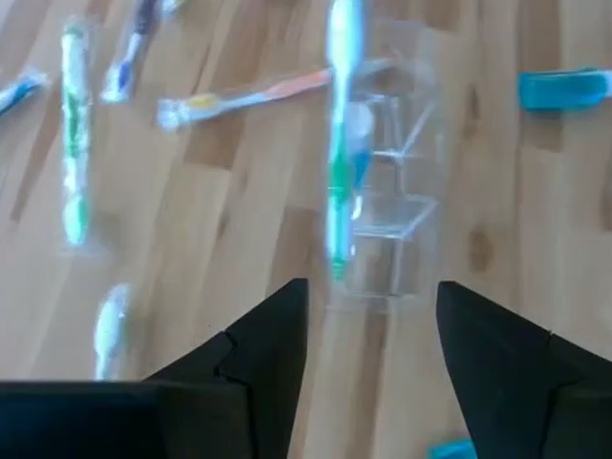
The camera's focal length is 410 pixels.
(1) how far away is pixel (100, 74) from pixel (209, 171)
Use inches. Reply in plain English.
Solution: Estimated: 4.7 inches.
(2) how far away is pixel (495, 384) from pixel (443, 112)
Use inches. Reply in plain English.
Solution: Estimated: 12.1 inches.
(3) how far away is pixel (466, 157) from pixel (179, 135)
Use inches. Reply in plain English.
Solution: Estimated: 9.0 inches.
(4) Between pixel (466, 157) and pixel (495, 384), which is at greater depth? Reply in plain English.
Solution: Looks like pixel (466, 157).
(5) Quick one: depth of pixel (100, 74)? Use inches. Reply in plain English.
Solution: Estimated at 13.2 inches.
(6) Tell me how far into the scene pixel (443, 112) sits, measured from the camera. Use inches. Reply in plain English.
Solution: I'd say 13.4 inches.
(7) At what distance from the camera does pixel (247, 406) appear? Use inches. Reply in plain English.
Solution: Roughly 2.3 inches from the viewpoint.
